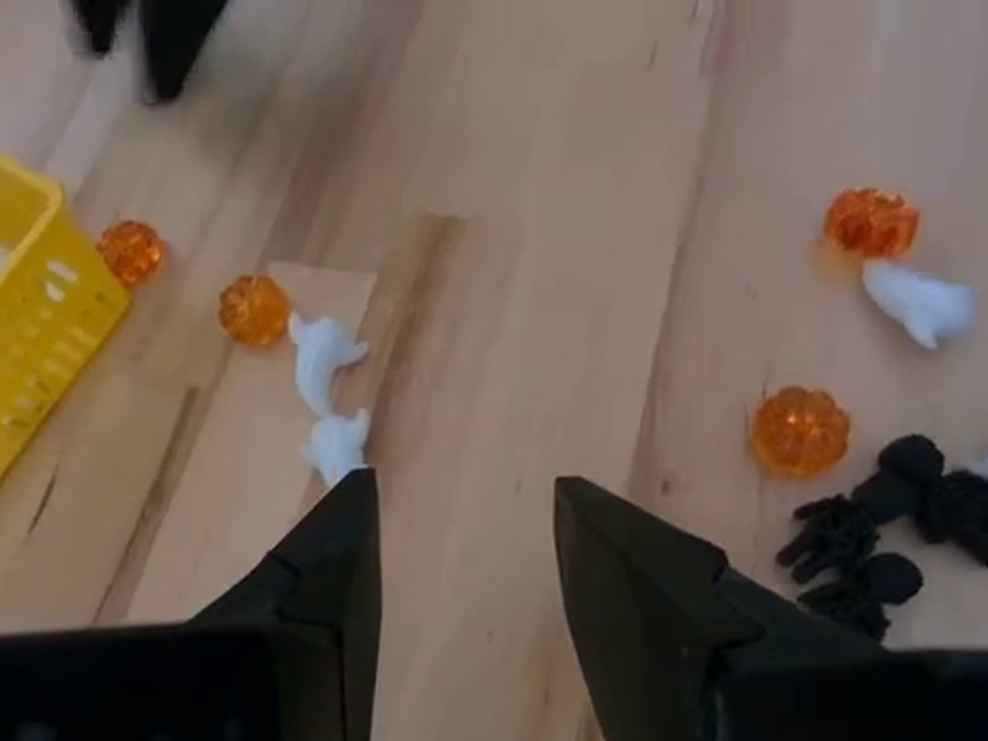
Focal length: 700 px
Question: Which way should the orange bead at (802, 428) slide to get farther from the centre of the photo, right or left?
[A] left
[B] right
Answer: [B]

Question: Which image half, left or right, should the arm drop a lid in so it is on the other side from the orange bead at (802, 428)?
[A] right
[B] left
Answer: [B]

